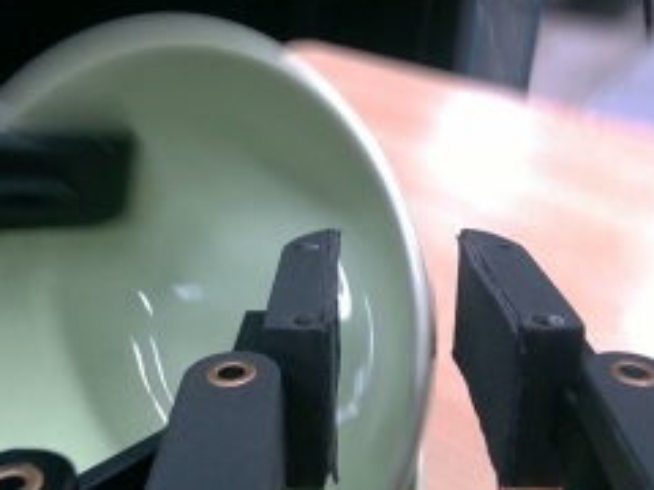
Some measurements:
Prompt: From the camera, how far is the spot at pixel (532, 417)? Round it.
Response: 7 centimeters

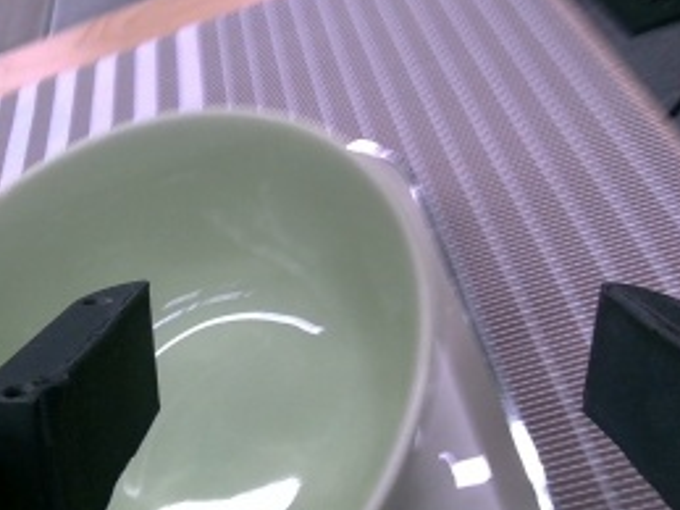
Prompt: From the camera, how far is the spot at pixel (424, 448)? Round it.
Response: 15 centimeters

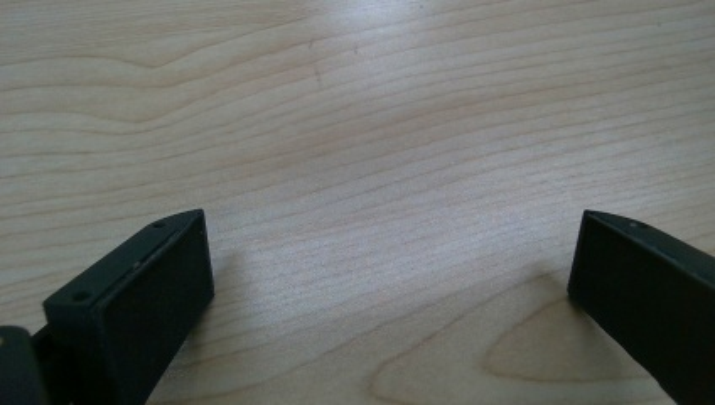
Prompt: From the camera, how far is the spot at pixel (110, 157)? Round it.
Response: 11 centimeters

